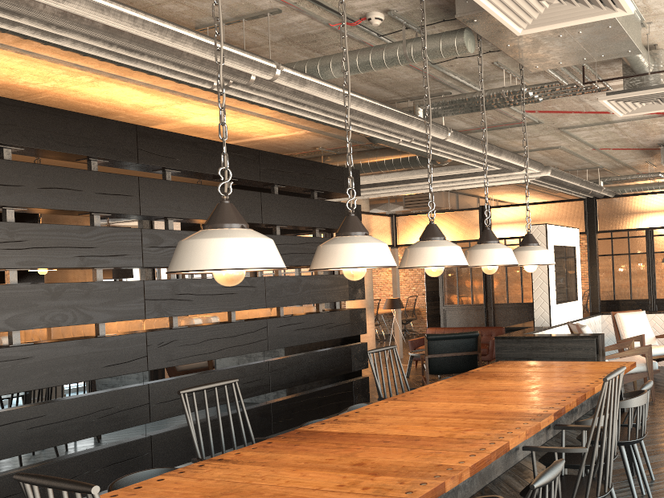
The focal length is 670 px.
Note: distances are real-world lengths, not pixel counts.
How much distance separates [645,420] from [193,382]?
11.8 feet

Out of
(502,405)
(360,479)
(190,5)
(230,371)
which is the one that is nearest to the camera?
(360,479)

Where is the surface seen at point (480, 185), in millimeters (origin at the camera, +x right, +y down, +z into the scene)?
(1971, -871, 8995)

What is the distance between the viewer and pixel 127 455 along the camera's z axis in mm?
5377

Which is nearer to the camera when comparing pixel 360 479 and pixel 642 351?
pixel 360 479

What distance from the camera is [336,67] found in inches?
177

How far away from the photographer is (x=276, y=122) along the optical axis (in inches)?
278

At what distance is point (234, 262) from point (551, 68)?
2955 millimetres

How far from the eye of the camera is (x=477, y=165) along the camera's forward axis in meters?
7.34

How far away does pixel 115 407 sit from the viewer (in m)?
5.34

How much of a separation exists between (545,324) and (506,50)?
15.6 feet

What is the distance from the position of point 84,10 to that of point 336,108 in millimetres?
1910

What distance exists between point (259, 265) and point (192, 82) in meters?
2.44

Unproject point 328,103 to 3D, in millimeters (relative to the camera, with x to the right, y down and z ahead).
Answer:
(-6, -998, 4836)

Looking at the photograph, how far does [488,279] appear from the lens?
460 inches

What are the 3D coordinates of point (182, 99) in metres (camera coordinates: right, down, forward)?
(-1.18, -1.25, 6.28)

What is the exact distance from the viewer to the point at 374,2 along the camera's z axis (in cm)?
399

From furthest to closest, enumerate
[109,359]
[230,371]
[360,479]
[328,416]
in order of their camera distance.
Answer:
[328,416] → [230,371] → [109,359] → [360,479]

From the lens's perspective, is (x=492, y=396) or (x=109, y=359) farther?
(x=109, y=359)

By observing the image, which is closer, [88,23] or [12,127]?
[88,23]

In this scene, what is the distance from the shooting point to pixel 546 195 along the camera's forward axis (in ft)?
43.6

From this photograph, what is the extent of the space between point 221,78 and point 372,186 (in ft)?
21.3

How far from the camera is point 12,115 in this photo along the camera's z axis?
4.98m
